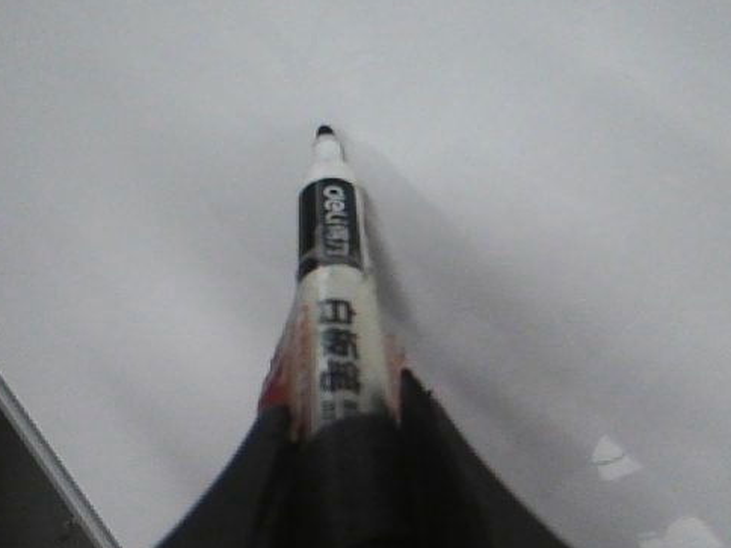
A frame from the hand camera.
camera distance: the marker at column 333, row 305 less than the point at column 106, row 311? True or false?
true
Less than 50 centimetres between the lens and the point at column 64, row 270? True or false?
true
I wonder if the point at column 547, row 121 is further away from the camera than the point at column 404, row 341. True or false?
false
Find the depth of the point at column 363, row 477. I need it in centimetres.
9.2 centimetres
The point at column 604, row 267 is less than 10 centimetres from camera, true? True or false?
false
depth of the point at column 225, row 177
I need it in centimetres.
21.5 centimetres
